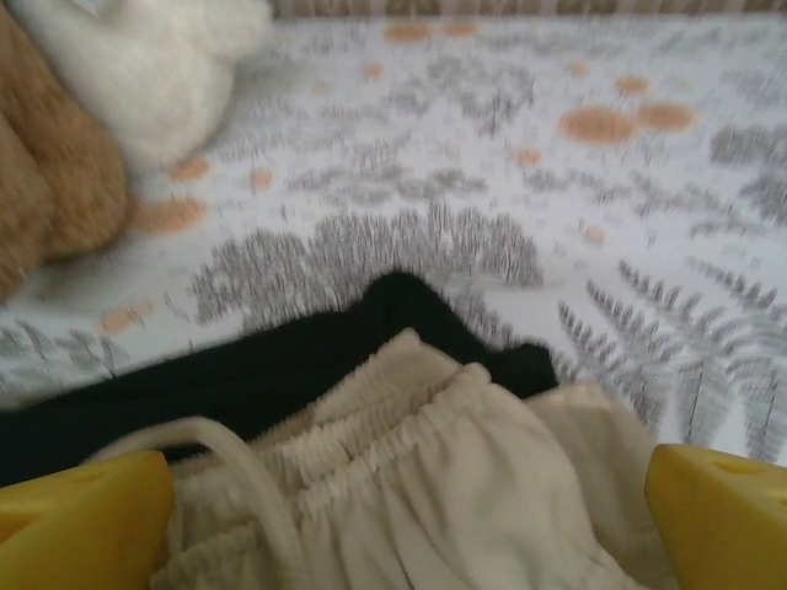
The drawstring lies to the gripper's left.
Along where the gripper points, the separation between its tips and the beige cloth near (x=419, y=476) is 8 millimetres.
From the viewpoint of this photo, the black garment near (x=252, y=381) is 161 millimetres away.
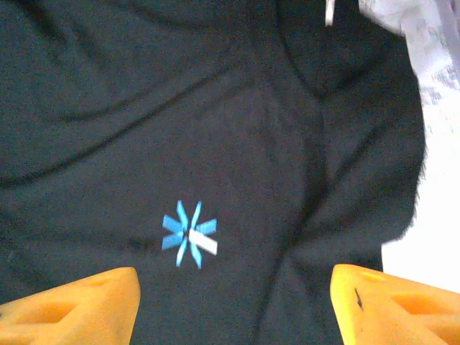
The black garment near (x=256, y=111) lies to the gripper's right.
Along where the gripper points, the separation between its tips and the black garment is 152 millimetres.
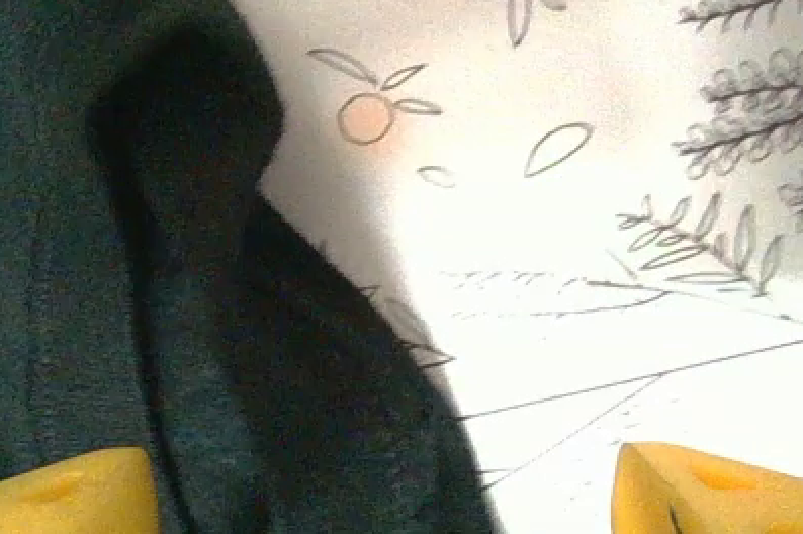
The black garment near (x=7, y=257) lies to the gripper's left.
Along where the gripper points, the separation between its tips and the black garment is 44 millimetres.
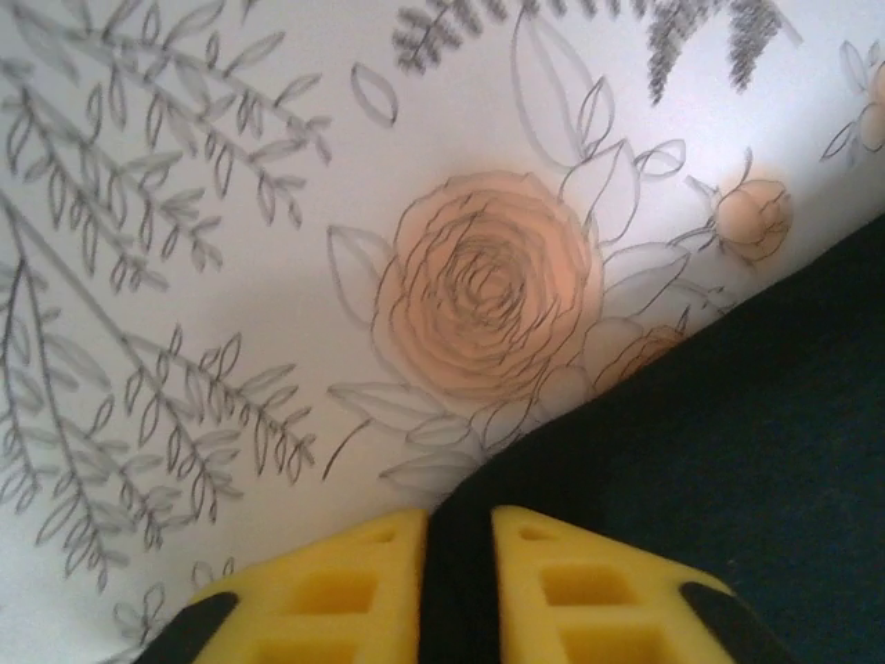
The dark cloth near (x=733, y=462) lies to the gripper's right.
Along where the gripper points, the separation between its tips and the dark cloth is 14 millimetres.
